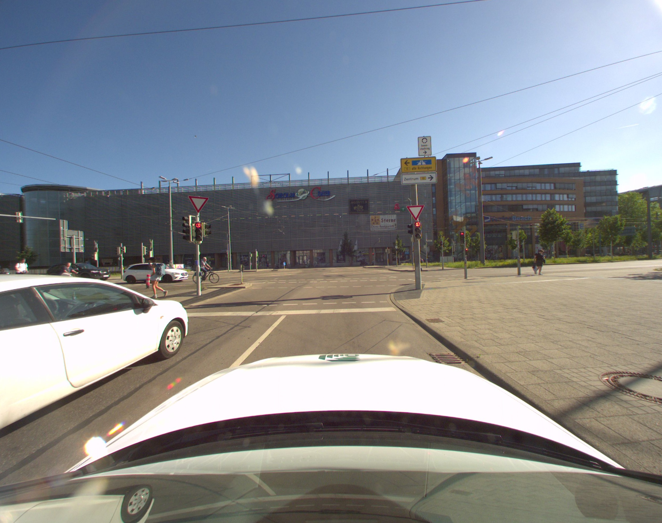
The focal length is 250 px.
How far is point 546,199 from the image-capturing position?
234 ft

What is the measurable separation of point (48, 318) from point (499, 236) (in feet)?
278

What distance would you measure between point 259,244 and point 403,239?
38.8 meters

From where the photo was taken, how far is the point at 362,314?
6914mm

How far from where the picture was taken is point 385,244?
65756 mm

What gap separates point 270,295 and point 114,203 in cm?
8732

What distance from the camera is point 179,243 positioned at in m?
68.9

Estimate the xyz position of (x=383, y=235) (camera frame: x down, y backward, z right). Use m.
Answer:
(-6.47, -65.79, 12.79)

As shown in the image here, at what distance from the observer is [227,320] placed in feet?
21.1

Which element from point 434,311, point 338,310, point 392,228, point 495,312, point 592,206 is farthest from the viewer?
point 592,206

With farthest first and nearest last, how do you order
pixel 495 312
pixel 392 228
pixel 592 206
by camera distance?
pixel 592 206 → pixel 392 228 → pixel 495 312

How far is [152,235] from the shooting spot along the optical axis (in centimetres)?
6956

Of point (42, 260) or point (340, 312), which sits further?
point (42, 260)

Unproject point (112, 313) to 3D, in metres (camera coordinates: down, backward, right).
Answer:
(0.64, -3.00, -2.70)

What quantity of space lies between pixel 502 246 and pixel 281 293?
254ft

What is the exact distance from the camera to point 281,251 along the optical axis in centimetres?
6798

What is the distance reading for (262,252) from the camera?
224ft

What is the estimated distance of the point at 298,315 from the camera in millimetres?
6964

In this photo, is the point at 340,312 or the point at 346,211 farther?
the point at 346,211

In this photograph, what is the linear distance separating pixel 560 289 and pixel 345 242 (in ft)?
160

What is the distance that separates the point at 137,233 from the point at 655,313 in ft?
300

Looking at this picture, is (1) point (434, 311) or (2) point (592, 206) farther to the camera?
(2) point (592, 206)

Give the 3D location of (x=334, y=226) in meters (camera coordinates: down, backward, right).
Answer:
(-8.82, -66.61, -0.24)
